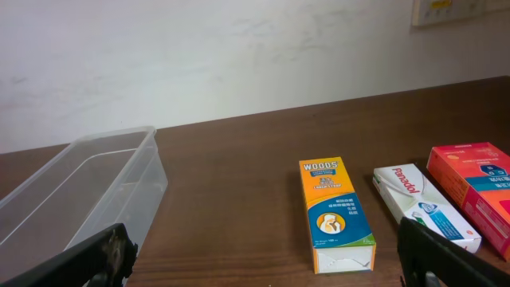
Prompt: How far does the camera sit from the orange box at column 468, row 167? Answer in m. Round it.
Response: roughly 0.29 metres

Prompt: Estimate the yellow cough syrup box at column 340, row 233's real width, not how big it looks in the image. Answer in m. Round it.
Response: roughly 0.05 metres

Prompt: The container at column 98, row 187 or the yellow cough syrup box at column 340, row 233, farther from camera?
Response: the container

